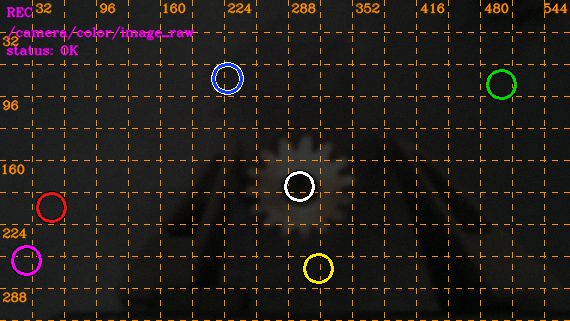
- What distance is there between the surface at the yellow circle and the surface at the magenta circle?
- about 0.154 meters
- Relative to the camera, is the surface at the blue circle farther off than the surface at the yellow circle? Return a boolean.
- false
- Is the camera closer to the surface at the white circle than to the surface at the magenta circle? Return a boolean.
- true
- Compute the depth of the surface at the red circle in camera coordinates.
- about 0.143 meters
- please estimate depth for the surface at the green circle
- about 0.123 meters
